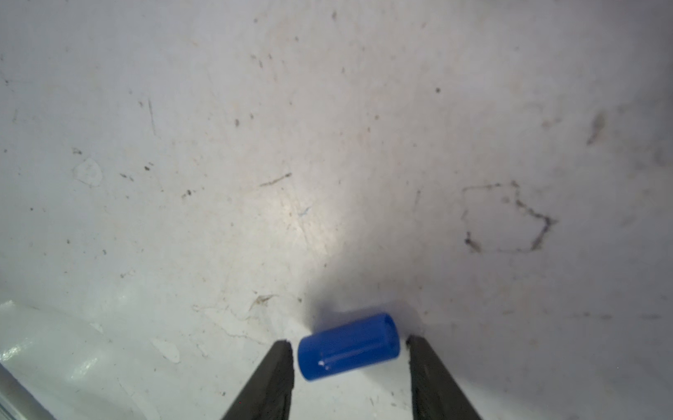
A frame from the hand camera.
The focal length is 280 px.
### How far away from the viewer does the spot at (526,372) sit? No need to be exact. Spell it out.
Three inches.

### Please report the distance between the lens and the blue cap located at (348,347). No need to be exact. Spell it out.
Four inches.

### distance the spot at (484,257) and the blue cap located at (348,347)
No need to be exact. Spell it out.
Two inches.

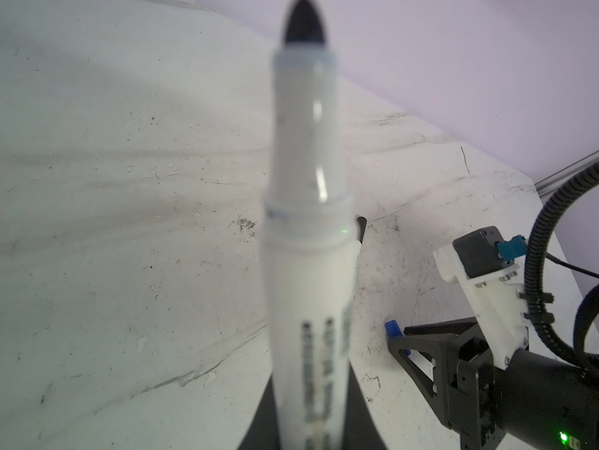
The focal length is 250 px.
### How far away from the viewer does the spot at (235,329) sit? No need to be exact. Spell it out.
Nine inches.

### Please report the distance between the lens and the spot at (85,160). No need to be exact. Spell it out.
Nine inches.

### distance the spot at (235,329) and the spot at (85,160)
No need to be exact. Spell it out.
Seven inches.

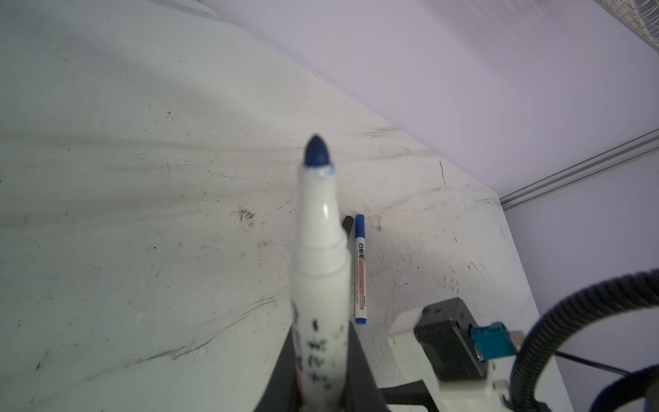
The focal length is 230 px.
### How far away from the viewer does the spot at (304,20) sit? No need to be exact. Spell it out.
Fifteen inches.

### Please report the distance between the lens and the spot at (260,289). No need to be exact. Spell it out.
Nine inches.

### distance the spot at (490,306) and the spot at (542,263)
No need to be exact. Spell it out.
Twelve inches.

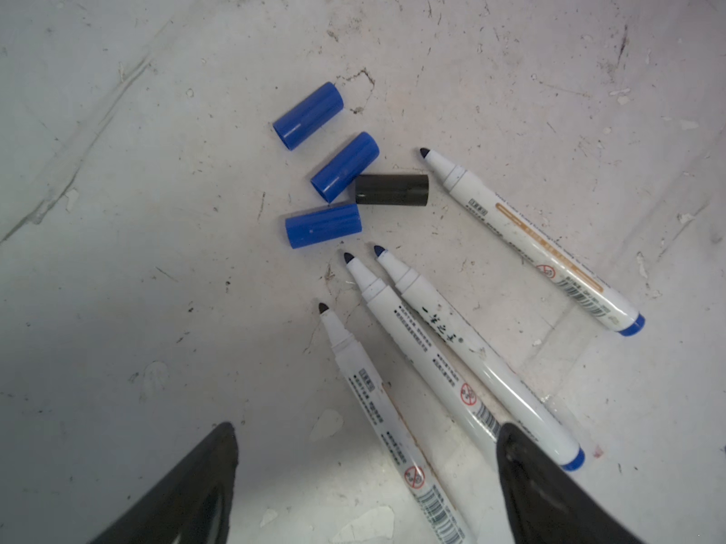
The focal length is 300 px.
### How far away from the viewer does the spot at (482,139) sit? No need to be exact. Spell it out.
Six inches.

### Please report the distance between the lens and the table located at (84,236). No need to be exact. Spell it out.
Six inches.

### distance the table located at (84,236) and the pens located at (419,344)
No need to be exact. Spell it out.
Seven inches.

